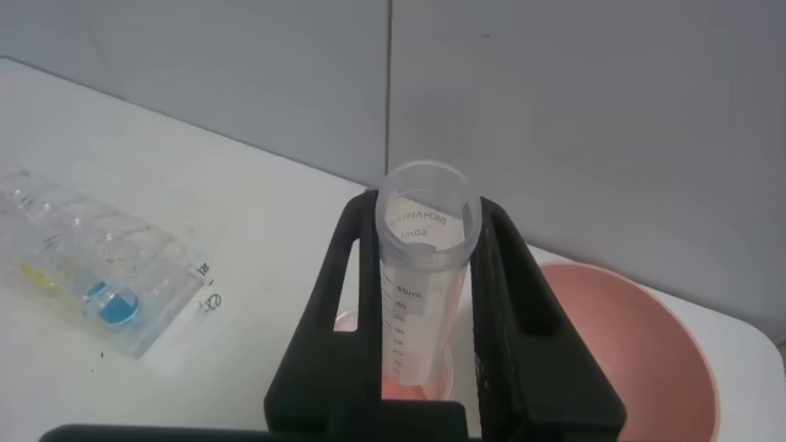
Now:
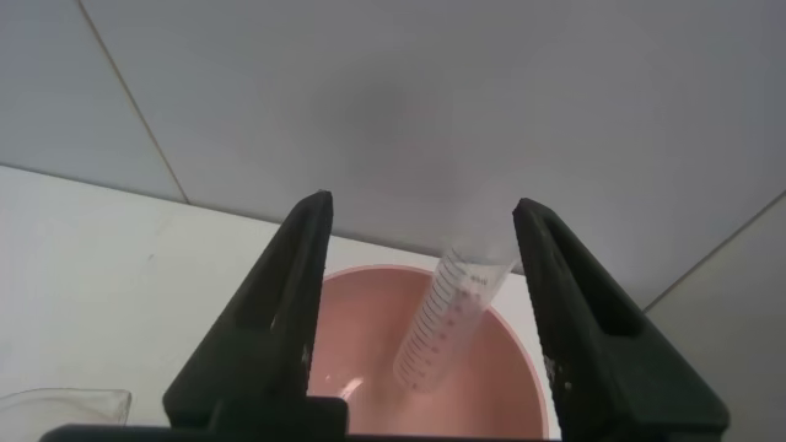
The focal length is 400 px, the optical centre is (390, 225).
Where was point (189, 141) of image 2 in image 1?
[417, 148]
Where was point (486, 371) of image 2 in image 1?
[650, 355]
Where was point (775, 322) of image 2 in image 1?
out of view
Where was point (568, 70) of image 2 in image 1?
[766, 138]
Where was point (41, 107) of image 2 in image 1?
[308, 109]
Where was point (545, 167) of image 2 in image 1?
[719, 207]
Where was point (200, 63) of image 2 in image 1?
[461, 96]
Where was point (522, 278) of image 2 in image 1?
[664, 294]
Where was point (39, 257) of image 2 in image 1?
[284, 217]
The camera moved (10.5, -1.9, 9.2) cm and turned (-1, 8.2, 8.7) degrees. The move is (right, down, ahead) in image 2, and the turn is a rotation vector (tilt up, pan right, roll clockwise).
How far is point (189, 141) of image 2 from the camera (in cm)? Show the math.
Same point in image 1: (417, 148)
Lens distortion: small
Without the rotation = (417, 148) rotated by (1, -8.2, -8.7) degrees = (347, 142)
Parallax in x = 347 - 189 = 158 px
Pixels from centre = 347 - 390 = -43 px
Depth = (focal length * move right - pixels from centre * move ahead) / parallax = (400 * 10.5 - (-43) * 9.2) / 158 = (4200 - (-395.6)) / 158 = 4595.6 / 158 = 29.1 cm
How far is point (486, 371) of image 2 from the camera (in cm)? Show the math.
Same point in image 1: (650, 355)
Lens distortion: small
Without the rotation = (650, 355) rotated by (1, -8.2, -8.7) degrees = (589, 304)
Parallax in x = 589 - 486 = 103 px
Pixels from centre = 589 - 390 = 199 px
Depth = (focal length * move right - pixels from centre * move ahead) / parallax = (400 * 10.5 - 199 * 9.2) / 103 = (4200 - 1830.8) / 103 = 2369.2 / 103 = 23.0 cm
